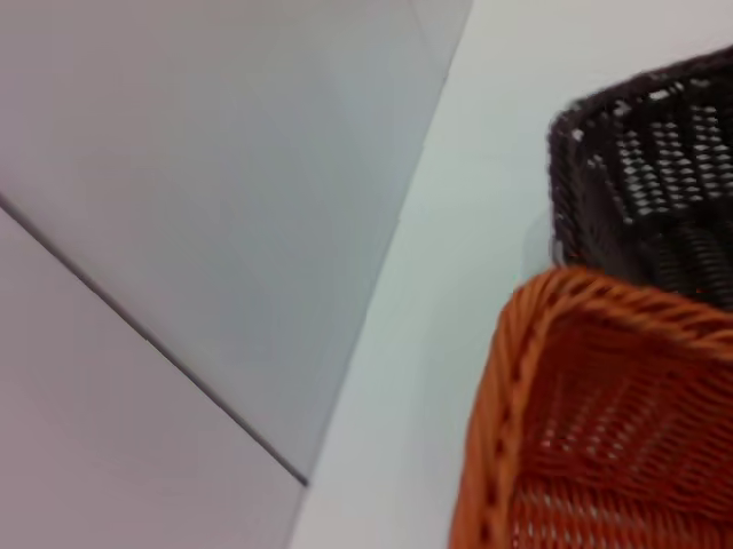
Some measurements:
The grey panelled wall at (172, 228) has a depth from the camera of 35.6 cm.
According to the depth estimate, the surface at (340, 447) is 48.0 cm from the camera.
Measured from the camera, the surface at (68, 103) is 28.9 cm away.
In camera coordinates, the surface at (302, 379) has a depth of 46.8 cm.
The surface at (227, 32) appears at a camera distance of 39.6 cm.
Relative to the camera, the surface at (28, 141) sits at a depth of 27.4 cm.
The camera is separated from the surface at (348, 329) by 52.6 cm.
